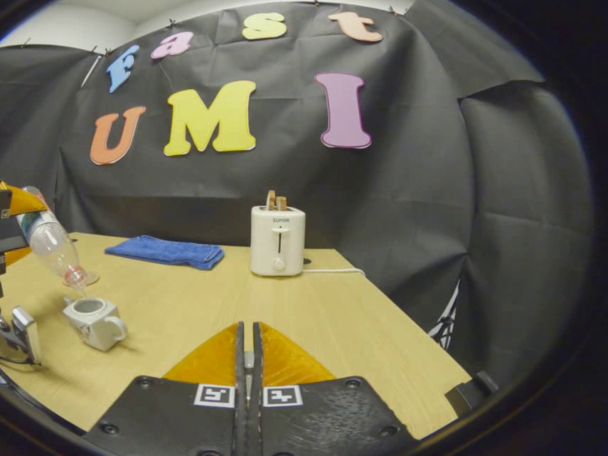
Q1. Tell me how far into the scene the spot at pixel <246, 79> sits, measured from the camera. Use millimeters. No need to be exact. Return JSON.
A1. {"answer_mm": 650}

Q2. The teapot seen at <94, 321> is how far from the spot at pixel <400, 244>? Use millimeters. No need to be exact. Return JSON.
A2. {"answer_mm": 773}

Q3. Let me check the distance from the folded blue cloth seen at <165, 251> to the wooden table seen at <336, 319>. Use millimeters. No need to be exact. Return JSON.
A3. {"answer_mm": 512}

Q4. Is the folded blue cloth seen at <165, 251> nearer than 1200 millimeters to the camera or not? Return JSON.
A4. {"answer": true}

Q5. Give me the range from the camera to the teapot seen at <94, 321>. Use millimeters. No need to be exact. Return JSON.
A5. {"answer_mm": 144}

